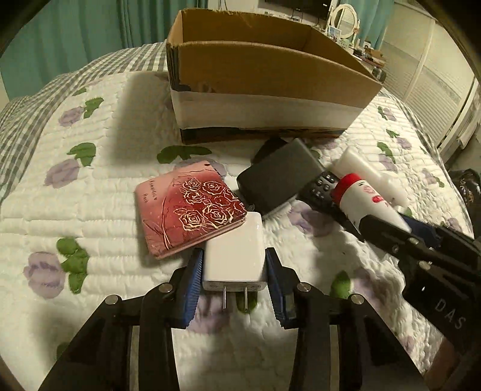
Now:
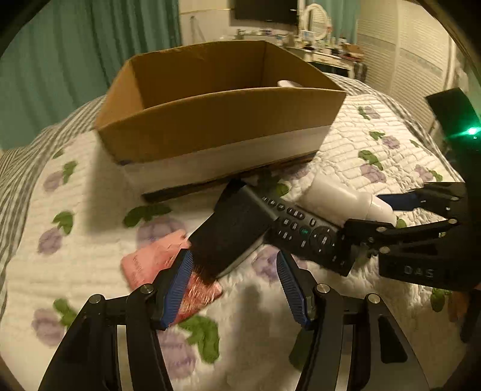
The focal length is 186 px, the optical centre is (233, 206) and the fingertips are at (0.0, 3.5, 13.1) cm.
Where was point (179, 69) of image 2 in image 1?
[226, 31]
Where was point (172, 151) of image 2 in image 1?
[228, 88]
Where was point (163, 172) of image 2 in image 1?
[214, 107]
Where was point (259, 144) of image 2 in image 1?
[302, 106]
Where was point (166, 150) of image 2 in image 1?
[222, 86]
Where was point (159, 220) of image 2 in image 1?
[199, 159]
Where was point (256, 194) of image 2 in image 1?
[307, 148]
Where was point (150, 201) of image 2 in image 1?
[186, 142]
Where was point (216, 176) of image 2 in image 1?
[261, 129]
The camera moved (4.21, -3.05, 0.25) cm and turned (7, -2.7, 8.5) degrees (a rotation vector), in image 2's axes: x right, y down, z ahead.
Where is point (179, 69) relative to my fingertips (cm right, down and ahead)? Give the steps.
In image 1: (226, 31)
Lens distortion: too large to triangulate
Depth ≈ 21.1 cm
Right of the camera ≈ -8.0 cm
Down from the camera ≈ -20.2 cm
Offset = (right, down, depth) - fingertips = (-8.0, -20.2, 21.1) - (0.0, 3.5, 13.1) = (-8.0, -23.7, 8.0) cm
Between the fingers? no
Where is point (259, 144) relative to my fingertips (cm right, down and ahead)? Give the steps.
In image 1: (302, 106)
Lens distortion: too large to triangulate
Depth ≈ 15.5 cm
Right of the camera ≈ 2.3 cm
Down from the camera ≈ -5.4 cm
Offset = (right, down, depth) - fingertips = (2.3, -5.4, 15.5) - (0.0, 3.5, 13.1) = (2.3, -8.9, 2.4) cm
Between the fingers? no
